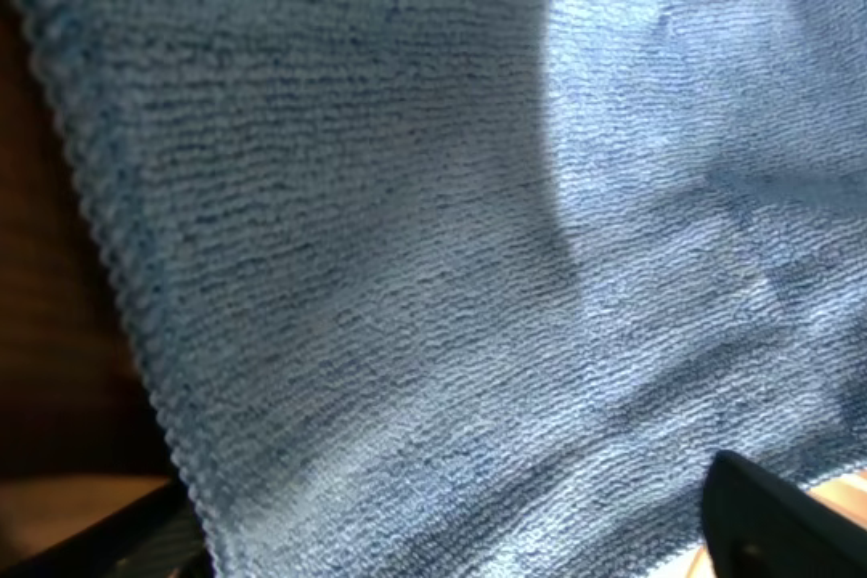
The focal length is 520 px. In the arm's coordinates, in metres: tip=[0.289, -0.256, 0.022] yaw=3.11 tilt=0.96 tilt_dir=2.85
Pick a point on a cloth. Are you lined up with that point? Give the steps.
Cloth: at (538, 248)
Where the gripper would land if lowered straight down: (446, 458)
Offset right in the image ≈ 0.041 m
Offset up in the image ≈ 0.023 m
Image right, in the arm's axes = (cos(yaw), sin(yaw)) = (cos(3.11), sin(3.11)) = (-1.000, 0.032)
Image up, in the arm's axes = (-sin(yaw), cos(yaw)) = (-0.032, -1.000)
Move = offset right * image right + offset up * image up = 0.041 * (-1.000, 0.032) + 0.023 * (-0.032, -1.000) = (-0.042, -0.022) m
New position = tip + move = (0.289, -0.256) + (-0.042, -0.022) = (0.247, -0.278) m
Distance to move = sqrt((-0.042)^2 + (-0.022)^2) = 0.047 m
Lined up (within 0.02 m)? 0.047 >= 0.02, so no
